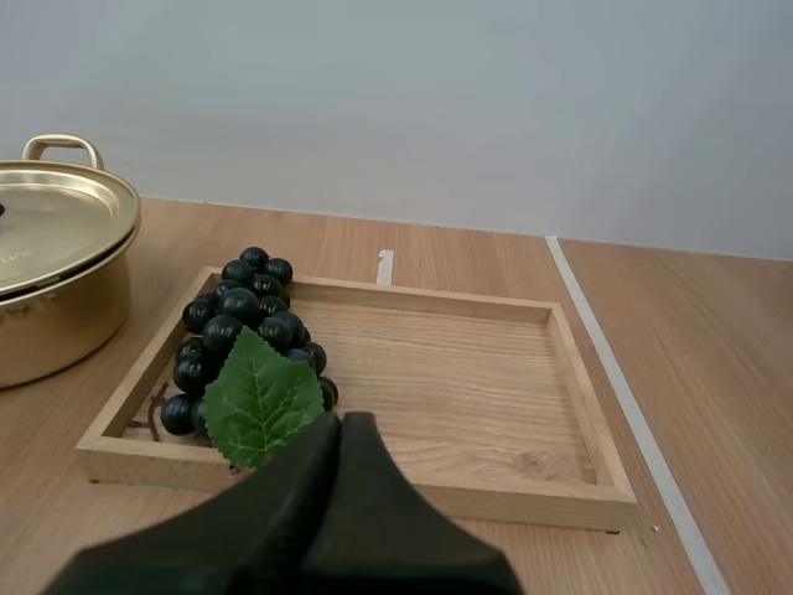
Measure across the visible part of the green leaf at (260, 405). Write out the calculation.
Physical size ≈ 5.0 cm
Opposite edges: (229, 458), (289, 360)
Size in pixels = √((289 − 229)² + (458 − 360)²) = 115 px
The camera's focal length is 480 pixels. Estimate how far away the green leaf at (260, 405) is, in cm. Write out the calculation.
Depth = focal length × physical size ÷ size in pixels = 480 × 5.0 ÷ 115 = 20.9 cm
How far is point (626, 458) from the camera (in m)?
0.273
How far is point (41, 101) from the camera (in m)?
0.428
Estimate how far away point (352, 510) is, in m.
0.069
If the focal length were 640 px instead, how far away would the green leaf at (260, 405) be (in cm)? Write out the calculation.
Depth = focal length × physical size ÷ size in pixels = 640 × 5.0 ÷ 115 = 27.8 cm
